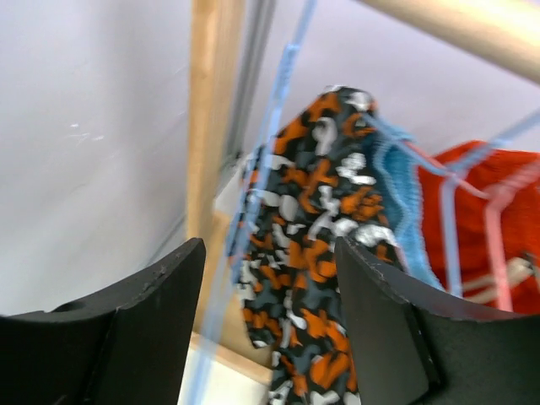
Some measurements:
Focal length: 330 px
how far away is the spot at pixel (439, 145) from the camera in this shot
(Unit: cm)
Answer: 58.5
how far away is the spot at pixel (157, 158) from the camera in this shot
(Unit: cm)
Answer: 48.2
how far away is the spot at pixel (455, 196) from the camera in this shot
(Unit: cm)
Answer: 41.1
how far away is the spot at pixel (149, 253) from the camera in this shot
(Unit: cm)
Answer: 63.2
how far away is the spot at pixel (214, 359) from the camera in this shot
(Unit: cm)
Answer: 54.6
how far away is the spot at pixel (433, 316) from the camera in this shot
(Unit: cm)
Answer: 6.2
